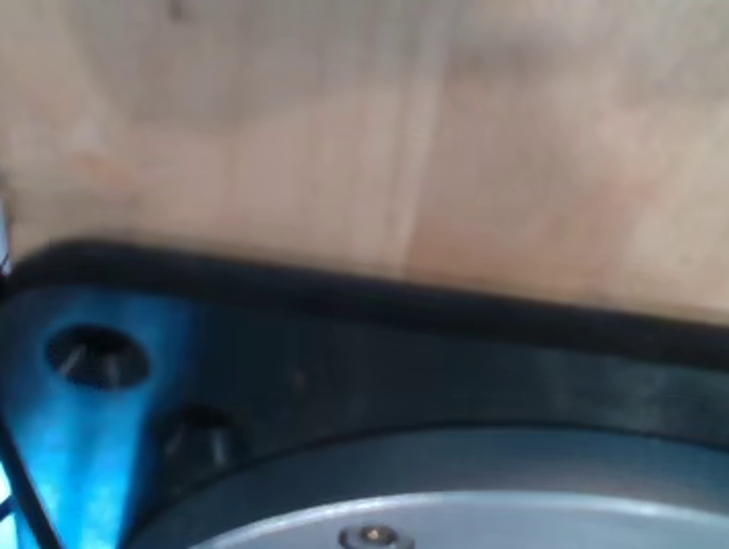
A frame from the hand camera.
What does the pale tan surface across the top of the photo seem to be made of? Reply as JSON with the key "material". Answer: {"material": "wood"}
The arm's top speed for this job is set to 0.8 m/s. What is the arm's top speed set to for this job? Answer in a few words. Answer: 0.8 m/s
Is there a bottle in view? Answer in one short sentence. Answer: No, there is no bottle in view.
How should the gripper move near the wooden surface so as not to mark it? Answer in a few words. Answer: Slowly, without scraping it.
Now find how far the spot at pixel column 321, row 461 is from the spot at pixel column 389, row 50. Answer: 52 mm
